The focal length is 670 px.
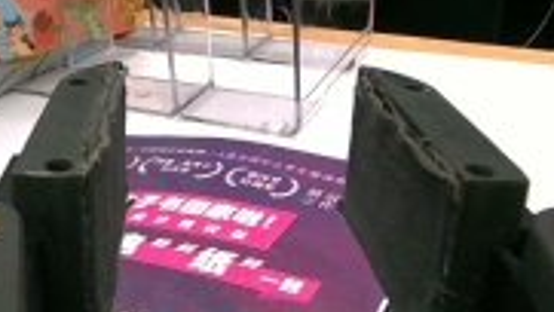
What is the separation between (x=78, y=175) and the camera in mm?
72

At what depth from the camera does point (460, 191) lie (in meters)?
0.078

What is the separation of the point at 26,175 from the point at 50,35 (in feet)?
1.321

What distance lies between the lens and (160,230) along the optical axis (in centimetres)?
23.0

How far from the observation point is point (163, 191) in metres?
0.255

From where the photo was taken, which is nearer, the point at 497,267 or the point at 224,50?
the point at 497,267

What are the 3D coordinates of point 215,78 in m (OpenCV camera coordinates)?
(-0.043, -0.054, 0.452)

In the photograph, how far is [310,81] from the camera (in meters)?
0.383

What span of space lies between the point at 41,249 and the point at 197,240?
151 mm

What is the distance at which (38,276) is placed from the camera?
0.073 meters

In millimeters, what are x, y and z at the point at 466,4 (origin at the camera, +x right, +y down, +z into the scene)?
(482, -394, 1769)

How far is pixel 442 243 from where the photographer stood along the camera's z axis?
8.2 cm

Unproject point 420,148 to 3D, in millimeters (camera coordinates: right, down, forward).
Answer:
(18, -1, 88)

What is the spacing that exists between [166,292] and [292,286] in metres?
0.038

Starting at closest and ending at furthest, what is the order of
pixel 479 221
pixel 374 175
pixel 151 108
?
pixel 479 221 < pixel 374 175 < pixel 151 108

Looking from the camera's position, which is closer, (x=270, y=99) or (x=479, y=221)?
(x=479, y=221)

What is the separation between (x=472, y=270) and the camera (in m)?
0.082

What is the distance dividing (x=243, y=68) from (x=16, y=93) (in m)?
0.160

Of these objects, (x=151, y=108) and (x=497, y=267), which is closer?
(x=497, y=267)

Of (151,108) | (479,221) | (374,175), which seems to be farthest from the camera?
(151,108)

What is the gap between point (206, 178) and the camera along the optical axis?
0.859ft

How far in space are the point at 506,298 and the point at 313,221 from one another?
0.504 feet

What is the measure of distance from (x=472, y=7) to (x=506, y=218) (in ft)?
5.862
